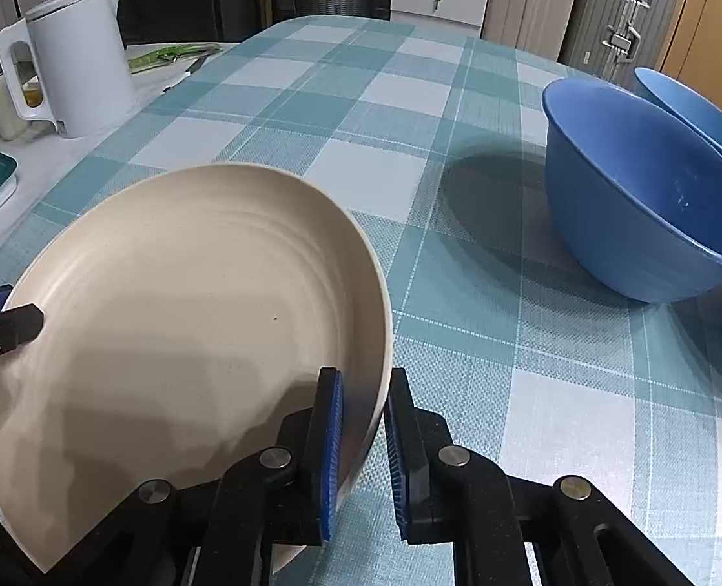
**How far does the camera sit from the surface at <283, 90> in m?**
0.337

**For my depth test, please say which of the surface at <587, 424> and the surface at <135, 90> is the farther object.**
surface at <135, 90>

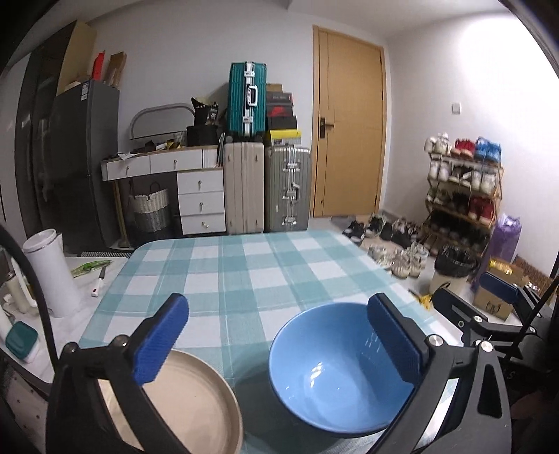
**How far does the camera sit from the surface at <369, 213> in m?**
2.470

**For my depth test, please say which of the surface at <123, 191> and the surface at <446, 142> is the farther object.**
surface at <123, 191>

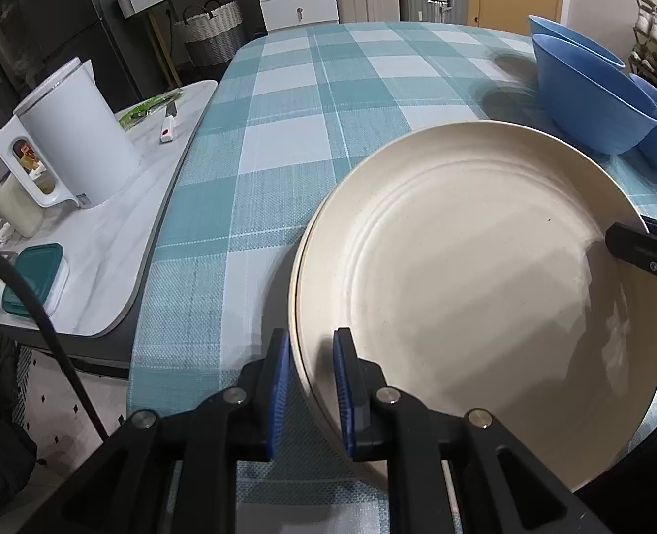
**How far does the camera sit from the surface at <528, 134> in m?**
0.137

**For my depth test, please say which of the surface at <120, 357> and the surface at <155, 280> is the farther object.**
surface at <120, 357>

